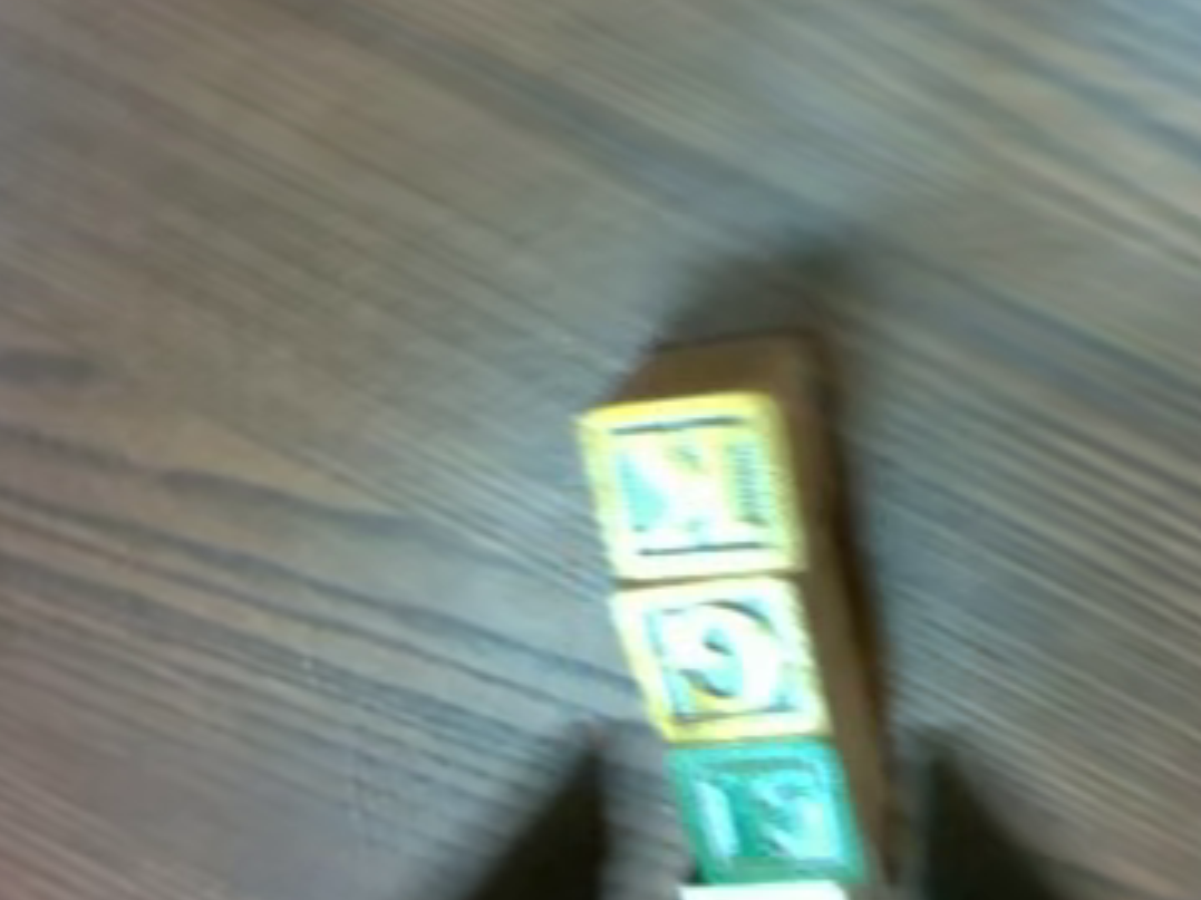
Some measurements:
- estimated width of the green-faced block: 1.1 in
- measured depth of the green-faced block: 7.1 in
